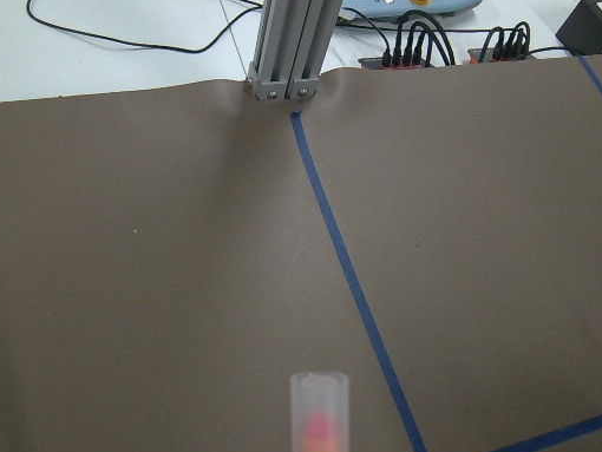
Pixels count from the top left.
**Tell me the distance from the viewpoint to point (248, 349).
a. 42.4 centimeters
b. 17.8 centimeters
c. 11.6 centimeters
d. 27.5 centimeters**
a

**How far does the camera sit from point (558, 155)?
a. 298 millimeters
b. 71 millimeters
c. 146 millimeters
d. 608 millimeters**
d

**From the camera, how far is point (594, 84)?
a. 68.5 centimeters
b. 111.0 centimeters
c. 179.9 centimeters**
a

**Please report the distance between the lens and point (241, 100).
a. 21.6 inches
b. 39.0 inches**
a

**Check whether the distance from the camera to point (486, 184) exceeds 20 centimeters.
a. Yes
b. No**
a

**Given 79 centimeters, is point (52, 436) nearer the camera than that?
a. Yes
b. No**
a

